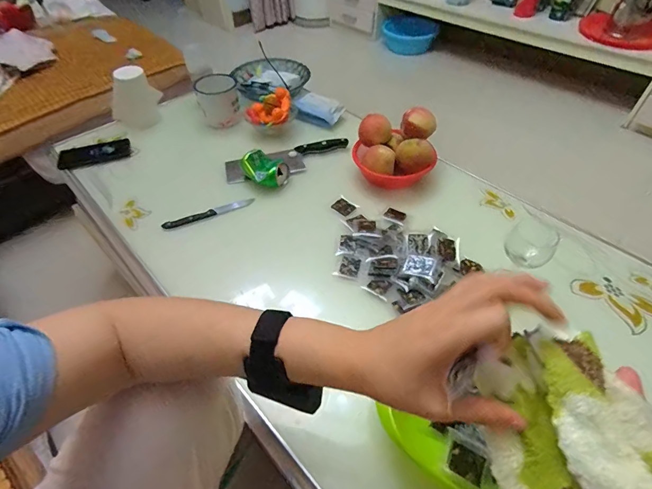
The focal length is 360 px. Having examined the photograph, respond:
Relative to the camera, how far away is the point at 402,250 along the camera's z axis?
2.162ft

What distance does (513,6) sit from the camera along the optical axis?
2031 millimetres

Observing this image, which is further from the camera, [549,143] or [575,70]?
[549,143]

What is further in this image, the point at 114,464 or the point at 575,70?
the point at 575,70

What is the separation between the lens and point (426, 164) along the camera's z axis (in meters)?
0.75

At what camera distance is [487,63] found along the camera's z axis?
231.5cm

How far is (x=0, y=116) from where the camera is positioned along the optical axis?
3.889ft

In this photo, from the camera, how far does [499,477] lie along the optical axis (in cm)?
25.5

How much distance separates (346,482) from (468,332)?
0.57m

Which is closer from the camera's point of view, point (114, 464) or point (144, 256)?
point (114, 464)

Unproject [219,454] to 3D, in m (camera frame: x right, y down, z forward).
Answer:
(-0.118, 0.233, 0.398)

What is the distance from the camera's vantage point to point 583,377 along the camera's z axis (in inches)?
9.49

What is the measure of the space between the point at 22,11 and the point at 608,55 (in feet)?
9.44

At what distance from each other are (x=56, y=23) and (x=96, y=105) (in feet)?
3.00

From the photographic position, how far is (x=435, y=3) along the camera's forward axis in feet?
7.27

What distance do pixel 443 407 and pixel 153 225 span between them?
67.0 centimetres

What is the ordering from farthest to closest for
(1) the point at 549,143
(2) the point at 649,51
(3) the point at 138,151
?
(1) the point at 549,143
(2) the point at 649,51
(3) the point at 138,151

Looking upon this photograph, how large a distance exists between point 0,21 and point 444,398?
8.459 ft

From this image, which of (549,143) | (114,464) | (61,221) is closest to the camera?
(114,464)

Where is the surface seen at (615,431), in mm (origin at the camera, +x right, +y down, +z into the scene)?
(177, 115, 220)

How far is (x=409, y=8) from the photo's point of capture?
7.741ft

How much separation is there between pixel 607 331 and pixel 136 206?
2.982 ft

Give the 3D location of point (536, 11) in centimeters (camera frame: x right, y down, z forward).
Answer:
(117.2, -129.5, 199.4)
